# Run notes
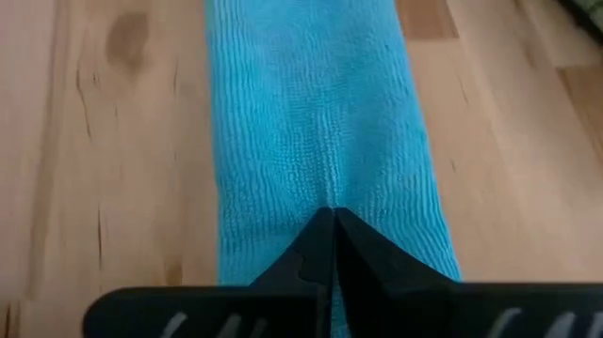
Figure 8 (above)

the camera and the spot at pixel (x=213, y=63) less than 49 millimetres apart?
No
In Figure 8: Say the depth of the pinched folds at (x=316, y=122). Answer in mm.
112
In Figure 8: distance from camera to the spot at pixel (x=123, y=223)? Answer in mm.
97
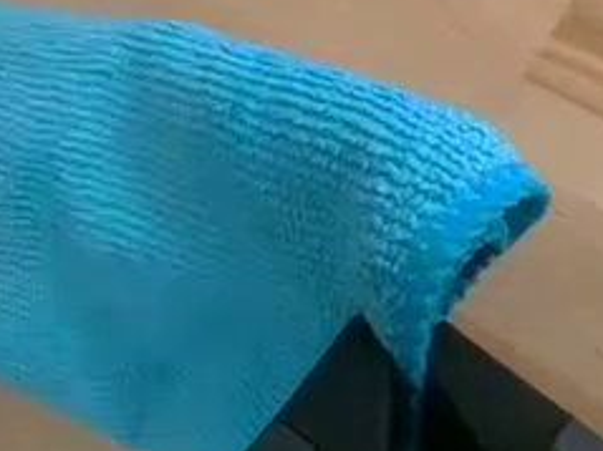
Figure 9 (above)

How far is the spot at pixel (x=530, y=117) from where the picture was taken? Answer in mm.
179
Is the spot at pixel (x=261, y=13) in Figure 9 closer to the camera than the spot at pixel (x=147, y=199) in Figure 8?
No
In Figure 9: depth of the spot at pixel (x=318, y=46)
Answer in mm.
195
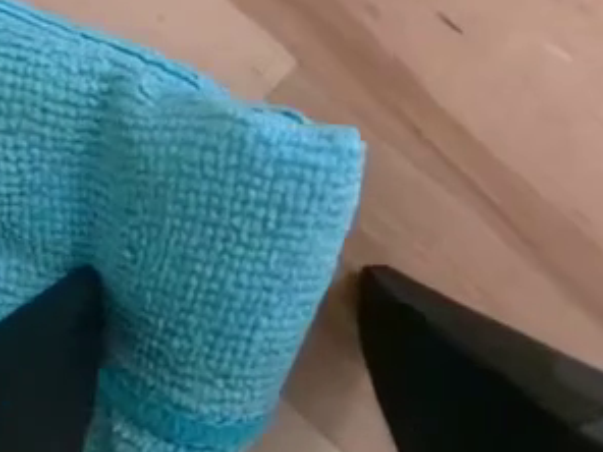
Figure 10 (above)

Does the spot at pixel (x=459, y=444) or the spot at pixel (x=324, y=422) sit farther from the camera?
spot at pixel (x=324, y=422)
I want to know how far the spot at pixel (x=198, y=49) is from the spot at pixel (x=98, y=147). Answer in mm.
23
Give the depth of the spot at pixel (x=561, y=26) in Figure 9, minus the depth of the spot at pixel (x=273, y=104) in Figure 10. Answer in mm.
76
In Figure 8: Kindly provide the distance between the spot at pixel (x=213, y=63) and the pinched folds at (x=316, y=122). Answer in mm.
44
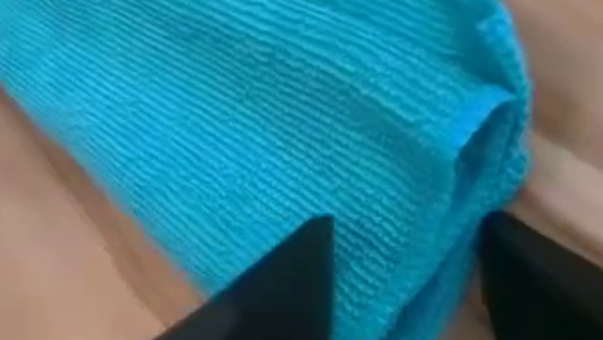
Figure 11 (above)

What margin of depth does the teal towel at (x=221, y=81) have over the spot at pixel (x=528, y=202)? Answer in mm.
36
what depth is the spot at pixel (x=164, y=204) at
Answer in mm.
132
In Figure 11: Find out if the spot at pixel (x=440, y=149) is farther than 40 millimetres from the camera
Yes
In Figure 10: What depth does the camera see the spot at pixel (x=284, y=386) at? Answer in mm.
110
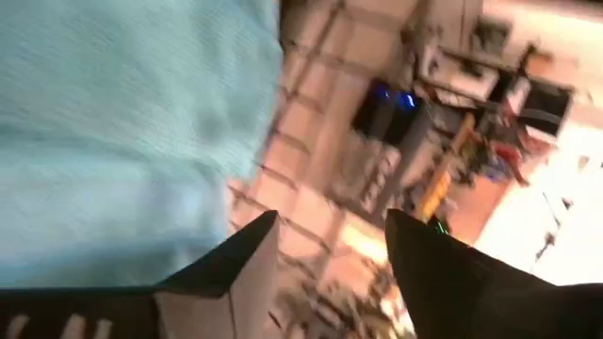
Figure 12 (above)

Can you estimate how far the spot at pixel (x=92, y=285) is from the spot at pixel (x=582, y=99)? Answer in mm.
4016
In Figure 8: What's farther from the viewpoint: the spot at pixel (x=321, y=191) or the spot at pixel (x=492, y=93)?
spot at pixel (x=492, y=93)
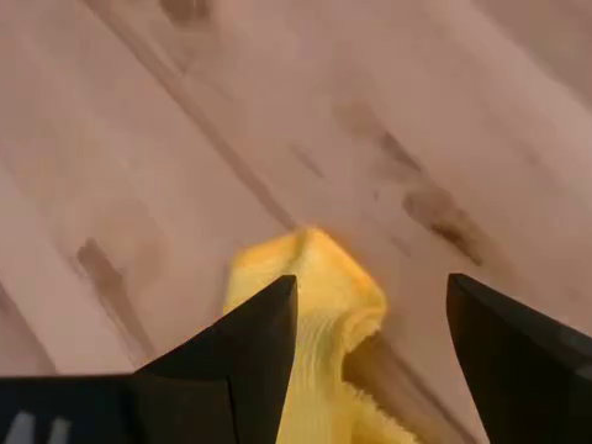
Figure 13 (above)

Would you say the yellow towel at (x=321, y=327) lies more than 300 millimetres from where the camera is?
No
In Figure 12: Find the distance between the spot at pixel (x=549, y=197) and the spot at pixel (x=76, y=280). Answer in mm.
3738
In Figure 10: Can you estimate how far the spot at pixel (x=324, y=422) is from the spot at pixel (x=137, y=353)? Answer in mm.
33
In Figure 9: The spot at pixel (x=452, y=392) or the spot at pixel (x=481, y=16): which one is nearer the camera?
spot at pixel (x=452, y=392)
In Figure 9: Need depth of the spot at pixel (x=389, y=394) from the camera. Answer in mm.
81
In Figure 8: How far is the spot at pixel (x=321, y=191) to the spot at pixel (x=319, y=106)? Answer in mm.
33
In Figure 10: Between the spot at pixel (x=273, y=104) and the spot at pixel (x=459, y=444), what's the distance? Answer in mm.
54
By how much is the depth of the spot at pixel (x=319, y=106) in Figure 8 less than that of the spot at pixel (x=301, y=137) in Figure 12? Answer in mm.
2109
